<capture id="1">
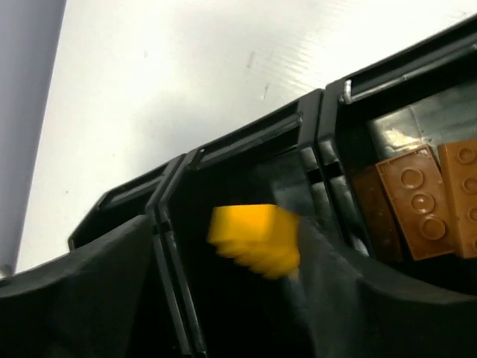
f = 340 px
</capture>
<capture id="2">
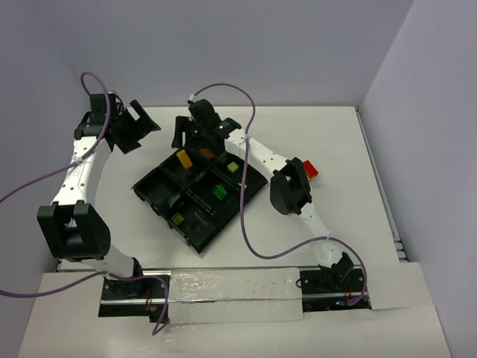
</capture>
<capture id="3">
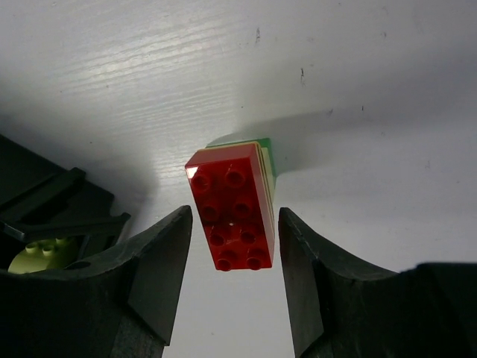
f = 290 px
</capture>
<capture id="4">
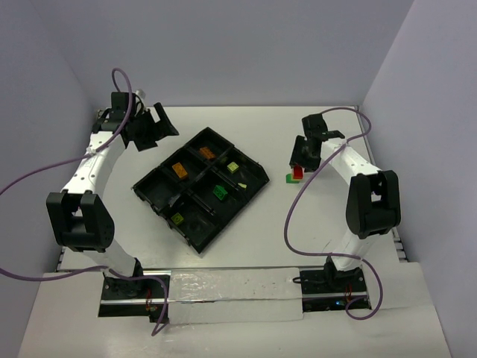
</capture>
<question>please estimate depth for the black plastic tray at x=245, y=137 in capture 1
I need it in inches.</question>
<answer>about 9.4 in</answer>
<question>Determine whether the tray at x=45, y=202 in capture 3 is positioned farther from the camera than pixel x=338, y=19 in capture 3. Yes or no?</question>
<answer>yes</answer>
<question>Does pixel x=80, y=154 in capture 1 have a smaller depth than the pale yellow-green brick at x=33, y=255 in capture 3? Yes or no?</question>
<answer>no</answer>
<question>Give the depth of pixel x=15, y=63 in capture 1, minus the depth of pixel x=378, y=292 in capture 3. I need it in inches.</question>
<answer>15.2 in</answer>
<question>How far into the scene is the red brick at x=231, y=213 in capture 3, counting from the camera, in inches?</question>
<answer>about 5.3 in</answer>
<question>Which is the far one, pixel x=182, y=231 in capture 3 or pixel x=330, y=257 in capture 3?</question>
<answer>pixel x=182, y=231 in capture 3</answer>
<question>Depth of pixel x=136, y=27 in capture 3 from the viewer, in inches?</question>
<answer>about 7.2 in</answer>
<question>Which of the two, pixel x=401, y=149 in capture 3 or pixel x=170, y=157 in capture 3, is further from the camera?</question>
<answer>pixel x=170, y=157 in capture 3</answer>
